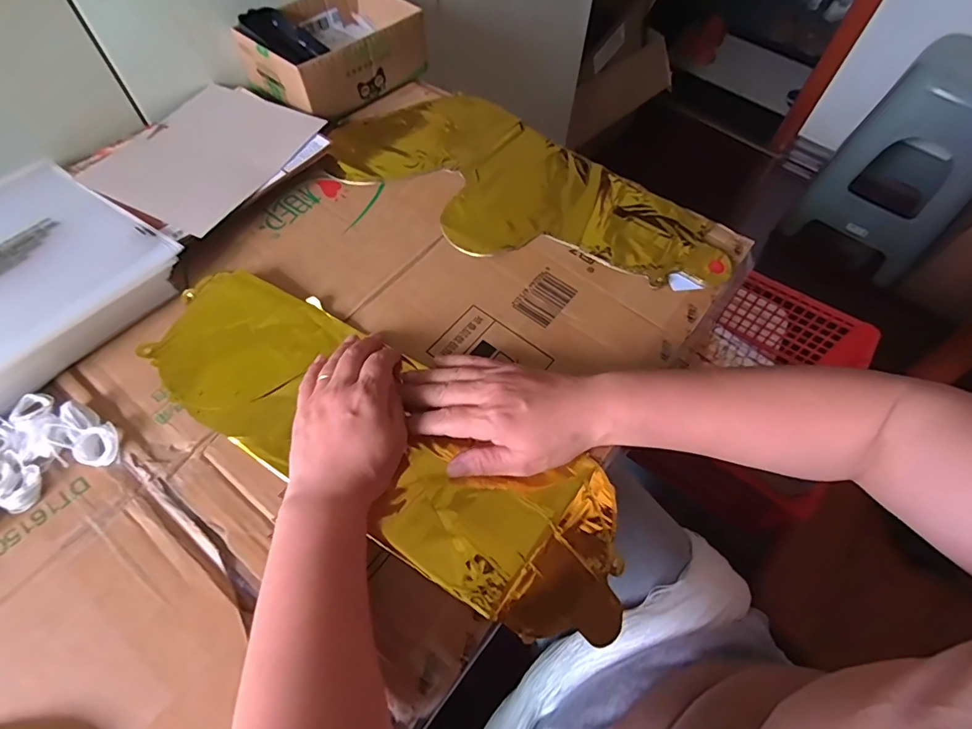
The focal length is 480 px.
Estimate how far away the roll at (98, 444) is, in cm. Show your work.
Opposite edges: (71, 448), (120, 448)
Physical span ≈ 3.5 cm
Apparent span = 120 - 71 = 49 px
Distance = focal length · physical span / apparent span = 480 · 3.5 / 49 = 34.3 cm
